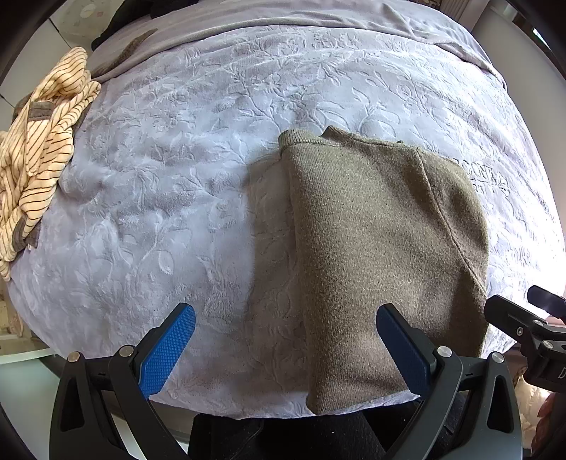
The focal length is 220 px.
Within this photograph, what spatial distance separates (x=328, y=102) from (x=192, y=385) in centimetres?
33.9

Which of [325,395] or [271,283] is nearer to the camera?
[325,395]

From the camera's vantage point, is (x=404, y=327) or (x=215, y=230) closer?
(x=404, y=327)

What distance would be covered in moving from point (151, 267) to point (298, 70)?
0.307 meters

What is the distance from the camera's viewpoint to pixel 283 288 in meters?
0.192

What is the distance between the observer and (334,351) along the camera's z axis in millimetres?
119

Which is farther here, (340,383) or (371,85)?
(371,85)

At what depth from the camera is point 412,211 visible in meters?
0.160

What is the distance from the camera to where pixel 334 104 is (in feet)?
0.699

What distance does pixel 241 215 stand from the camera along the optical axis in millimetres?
207

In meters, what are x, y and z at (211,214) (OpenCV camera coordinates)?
(-0.074, -0.027, 0.209)

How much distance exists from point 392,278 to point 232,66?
0.341 m

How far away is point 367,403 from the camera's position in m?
0.147

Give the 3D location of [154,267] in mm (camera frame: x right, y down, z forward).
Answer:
(-136, 27, 197)

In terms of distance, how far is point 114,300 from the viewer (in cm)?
18.8

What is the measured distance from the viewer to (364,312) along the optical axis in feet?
0.425

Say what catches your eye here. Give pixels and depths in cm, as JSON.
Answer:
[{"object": "olive-green knitted garment", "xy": [371, 248], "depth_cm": 14.9}]

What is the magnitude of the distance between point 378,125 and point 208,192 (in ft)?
0.668
